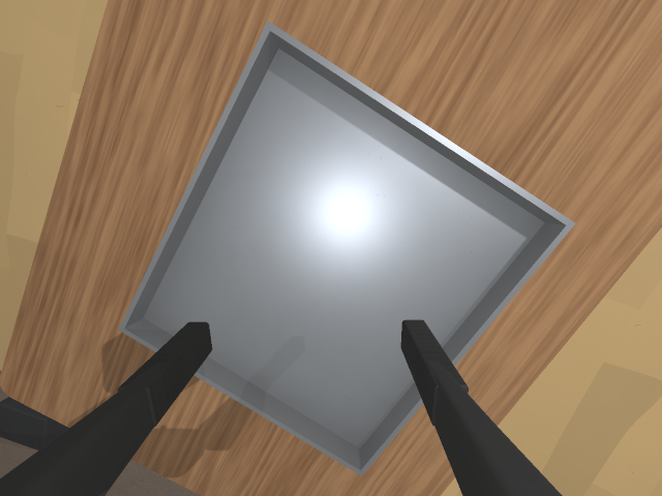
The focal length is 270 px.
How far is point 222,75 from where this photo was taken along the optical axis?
18.9cm

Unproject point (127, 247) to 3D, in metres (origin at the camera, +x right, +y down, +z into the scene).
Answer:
(-0.168, 0.000, 0.220)

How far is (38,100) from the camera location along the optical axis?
0.203 m

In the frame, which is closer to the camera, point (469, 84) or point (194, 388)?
point (469, 84)

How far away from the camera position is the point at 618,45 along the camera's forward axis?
0.167 m

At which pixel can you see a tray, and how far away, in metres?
(334, 251), 0.203 metres

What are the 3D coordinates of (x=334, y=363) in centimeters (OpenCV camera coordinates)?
(0.3, 9.6, 22.1)

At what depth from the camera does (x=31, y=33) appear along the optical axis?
0.194 m

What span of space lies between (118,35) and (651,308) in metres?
0.435

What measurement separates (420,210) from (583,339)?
163mm

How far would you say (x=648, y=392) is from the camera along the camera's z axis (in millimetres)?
208

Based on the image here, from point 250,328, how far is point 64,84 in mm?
233

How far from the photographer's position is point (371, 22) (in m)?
0.175

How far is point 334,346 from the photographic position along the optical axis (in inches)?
8.59

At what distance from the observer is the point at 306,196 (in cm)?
19.7

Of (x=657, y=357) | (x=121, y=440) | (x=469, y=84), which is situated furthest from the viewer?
(x=657, y=357)

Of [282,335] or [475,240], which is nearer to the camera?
[475,240]

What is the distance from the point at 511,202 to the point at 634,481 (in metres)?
0.264
